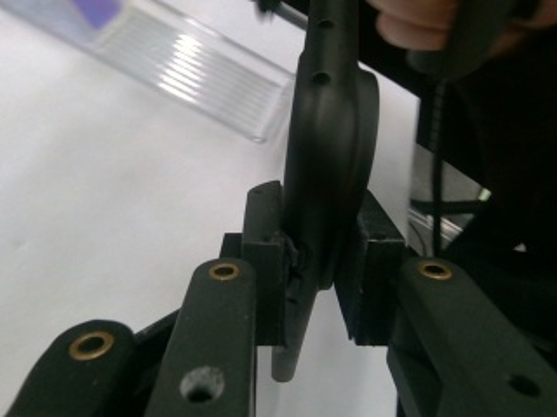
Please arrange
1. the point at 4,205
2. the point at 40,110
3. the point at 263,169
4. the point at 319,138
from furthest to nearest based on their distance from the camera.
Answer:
the point at 263,169
the point at 40,110
the point at 4,205
the point at 319,138

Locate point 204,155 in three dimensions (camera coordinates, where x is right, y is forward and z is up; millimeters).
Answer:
(-58, 296, 42)

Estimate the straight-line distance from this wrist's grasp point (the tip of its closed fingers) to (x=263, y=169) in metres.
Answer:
0.205

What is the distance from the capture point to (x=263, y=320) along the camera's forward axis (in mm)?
78

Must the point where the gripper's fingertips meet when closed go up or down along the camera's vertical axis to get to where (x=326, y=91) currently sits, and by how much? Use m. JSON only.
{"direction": "up", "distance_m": 0.026}

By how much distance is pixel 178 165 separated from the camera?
0.279m

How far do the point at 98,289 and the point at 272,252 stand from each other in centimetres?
16.8

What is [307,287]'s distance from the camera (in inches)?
3.59

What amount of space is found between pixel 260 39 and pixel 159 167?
8.79 inches

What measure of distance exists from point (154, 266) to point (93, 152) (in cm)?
9.5

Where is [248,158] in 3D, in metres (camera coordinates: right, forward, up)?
(-0.025, 0.312, 0.041)

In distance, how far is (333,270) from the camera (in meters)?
0.090

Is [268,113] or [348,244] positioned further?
[268,113]

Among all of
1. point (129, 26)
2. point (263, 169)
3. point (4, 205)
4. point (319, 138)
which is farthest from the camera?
point (129, 26)

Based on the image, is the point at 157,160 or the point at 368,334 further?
the point at 157,160

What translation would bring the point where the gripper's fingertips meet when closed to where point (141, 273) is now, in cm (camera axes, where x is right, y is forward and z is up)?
(-8.8, 11.2, -3.7)

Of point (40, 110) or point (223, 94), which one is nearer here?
point (40, 110)

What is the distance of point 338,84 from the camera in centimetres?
8.0

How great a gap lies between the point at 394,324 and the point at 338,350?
0.186m

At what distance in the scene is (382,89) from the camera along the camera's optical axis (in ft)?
1.545

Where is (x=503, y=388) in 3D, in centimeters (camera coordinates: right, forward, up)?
(2.8, 4.7, -2.2)

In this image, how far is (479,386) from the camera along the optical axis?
0.155 feet

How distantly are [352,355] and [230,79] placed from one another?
0.263 m

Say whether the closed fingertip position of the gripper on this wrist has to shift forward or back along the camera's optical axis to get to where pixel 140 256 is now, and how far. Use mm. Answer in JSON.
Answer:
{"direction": "forward", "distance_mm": 118}

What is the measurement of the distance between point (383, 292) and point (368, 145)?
3.2 centimetres

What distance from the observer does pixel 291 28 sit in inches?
17.88

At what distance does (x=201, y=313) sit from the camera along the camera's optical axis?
0.202ft
